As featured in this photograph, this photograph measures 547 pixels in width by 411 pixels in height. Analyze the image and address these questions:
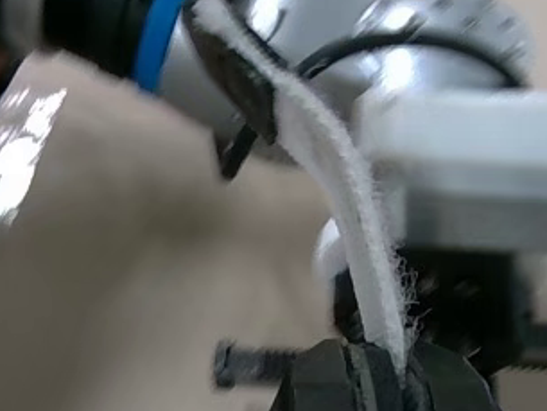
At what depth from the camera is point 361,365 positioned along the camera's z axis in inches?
3.00

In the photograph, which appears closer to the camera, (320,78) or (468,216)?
(468,216)

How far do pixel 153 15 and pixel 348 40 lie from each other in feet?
0.193

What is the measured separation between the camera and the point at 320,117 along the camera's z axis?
0.334 feet

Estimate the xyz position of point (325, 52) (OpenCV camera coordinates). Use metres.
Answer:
(0.015, -0.043, 0.207)

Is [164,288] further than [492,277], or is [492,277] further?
[164,288]

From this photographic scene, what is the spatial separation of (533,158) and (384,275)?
54 millimetres

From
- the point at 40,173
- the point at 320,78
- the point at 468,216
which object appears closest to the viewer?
the point at 468,216

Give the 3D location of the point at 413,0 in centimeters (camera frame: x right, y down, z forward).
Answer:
(4.2, -6.0, 21.2)

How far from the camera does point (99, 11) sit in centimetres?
22.1

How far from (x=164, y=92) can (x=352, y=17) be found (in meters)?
0.065

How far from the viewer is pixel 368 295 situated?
8.7 centimetres

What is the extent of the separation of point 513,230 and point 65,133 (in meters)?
0.240

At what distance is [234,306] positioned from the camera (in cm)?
27.4

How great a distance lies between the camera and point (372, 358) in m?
0.078

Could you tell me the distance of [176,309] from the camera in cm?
27.1

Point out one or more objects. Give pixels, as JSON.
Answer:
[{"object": "white strap", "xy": [345, 216]}]

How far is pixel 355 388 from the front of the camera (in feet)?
0.236
